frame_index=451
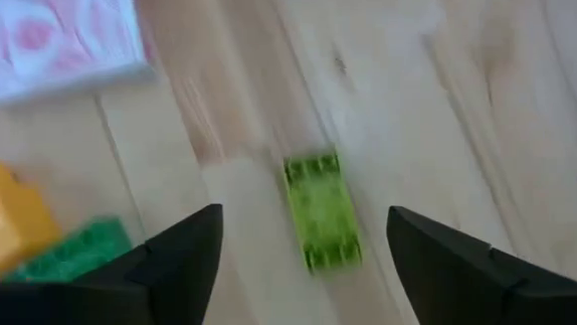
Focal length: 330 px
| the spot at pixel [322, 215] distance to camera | 7.2 inches |
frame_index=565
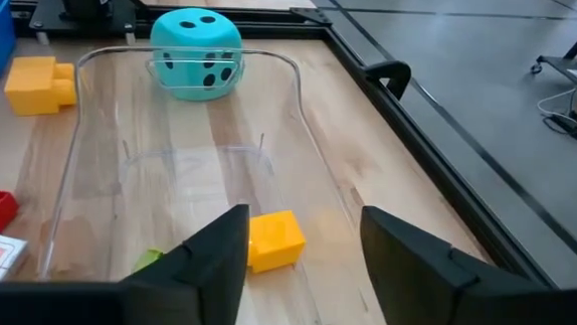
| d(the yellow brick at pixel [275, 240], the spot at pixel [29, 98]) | 11.3 inches |
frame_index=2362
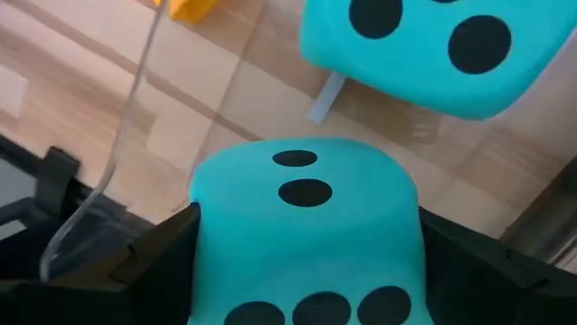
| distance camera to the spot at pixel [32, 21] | 8.5 inches |
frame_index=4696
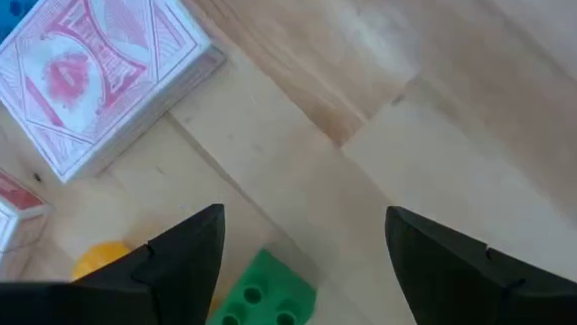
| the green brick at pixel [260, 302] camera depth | 5.2 inches |
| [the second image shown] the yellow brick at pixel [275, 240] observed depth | 9.5 inches |
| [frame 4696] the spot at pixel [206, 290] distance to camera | 3.4 inches |
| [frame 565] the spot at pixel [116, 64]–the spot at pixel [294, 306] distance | 14.6 inches |
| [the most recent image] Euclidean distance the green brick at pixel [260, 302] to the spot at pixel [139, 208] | 3.0 inches |
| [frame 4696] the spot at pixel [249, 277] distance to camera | 5.2 inches |
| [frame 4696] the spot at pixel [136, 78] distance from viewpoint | 5.2 inches |
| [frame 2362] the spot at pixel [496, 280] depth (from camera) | 2.7 inches |
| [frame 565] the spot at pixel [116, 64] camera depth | 16.4 inches |
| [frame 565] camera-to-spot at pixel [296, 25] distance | 21.9 inches |
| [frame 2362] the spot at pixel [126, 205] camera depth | 9.7 inches |
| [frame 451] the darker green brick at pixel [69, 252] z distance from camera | 6.6 inches |
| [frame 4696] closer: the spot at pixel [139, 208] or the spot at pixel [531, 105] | The spot at pixel [531, 105] |
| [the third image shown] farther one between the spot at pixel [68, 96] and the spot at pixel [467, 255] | The spot at pixel [68, 96] |
